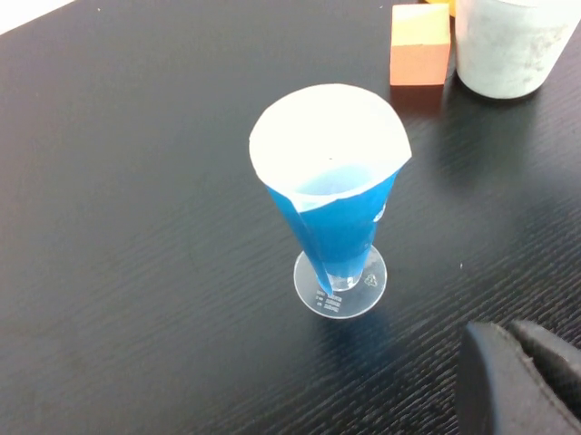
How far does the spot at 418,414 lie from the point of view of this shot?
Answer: That's 27.2 centimeters.
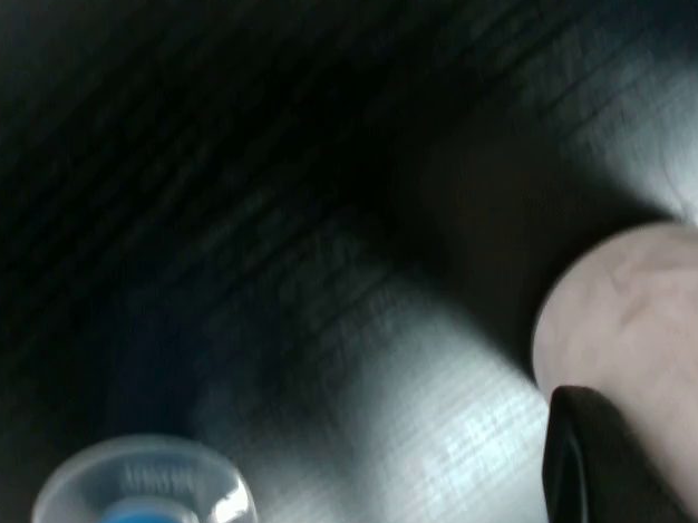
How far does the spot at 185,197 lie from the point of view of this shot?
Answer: That's 15.4 centimeters.
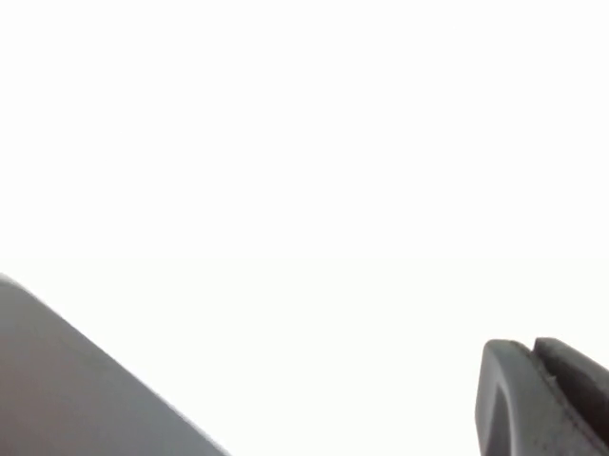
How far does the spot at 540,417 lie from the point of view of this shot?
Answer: That's 8.4 centimeters.
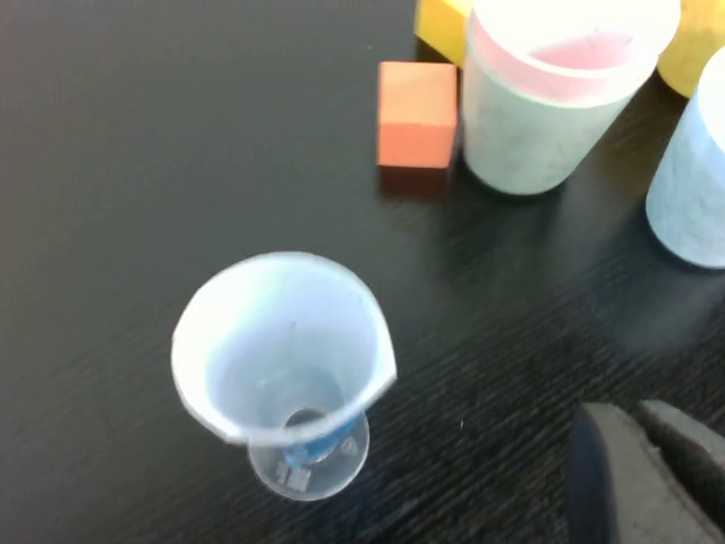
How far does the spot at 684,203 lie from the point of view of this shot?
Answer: That's 31.3 centimeters.
